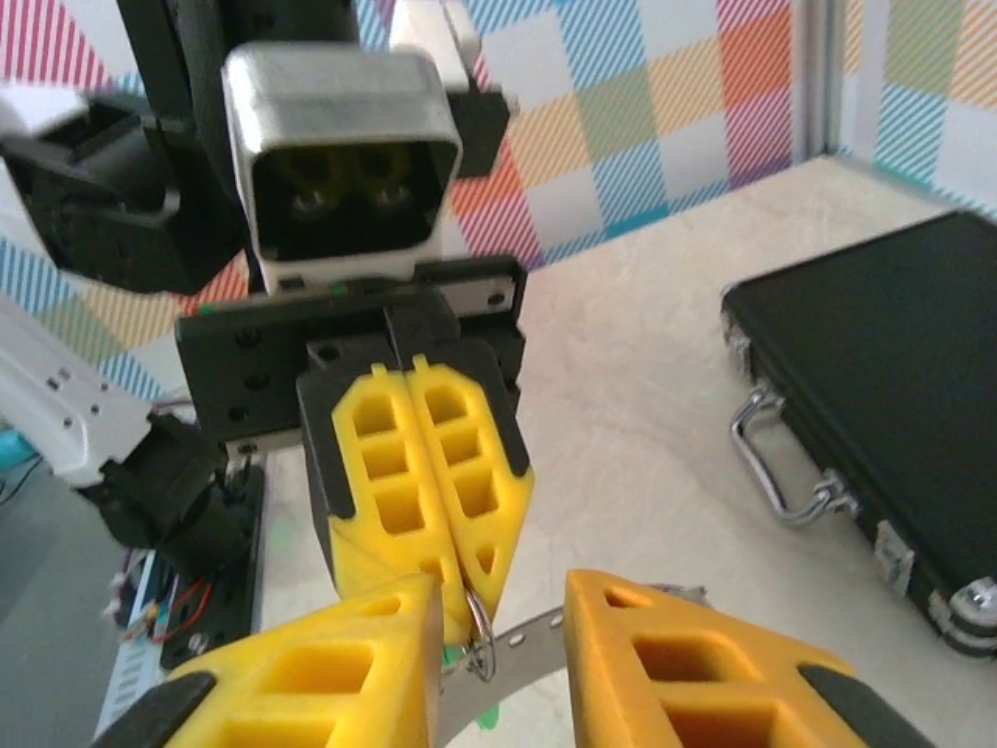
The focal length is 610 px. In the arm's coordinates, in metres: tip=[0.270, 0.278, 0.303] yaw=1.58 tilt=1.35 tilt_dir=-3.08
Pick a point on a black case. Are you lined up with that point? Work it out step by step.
Black case: pixel (866, 342)
Spot straight below the gripper: below the picture
Error right in the picture ≈ 0.203 m
Error up in the picture ≈ 0.282 m
Picture right, in the arm's axes = (cos(yaw), sin(yaw)) = (cos(1.58), sin(1.58)) = (-0.009, 1.000)
Picture up, in the arm's axes = (-sin(yaw), cos(yaw)) = (-1.000, -0.009)
Move = error right * picture right + error up * picture up = 0.203 * (-0.009, 1.000) + 0.282 * (-1.000, -0.009) = (-0.284, 0.200) m
Target = tip + move = (0.270, 0.278) + (-0.284, 0.200) = (-0.014, 0.478) m
Distance to move = sqrt((-0.284)^2 + 0.200^2) = 0.347 m
Lined up (within 0.02 m)? 0.347 >= 0.02, so no
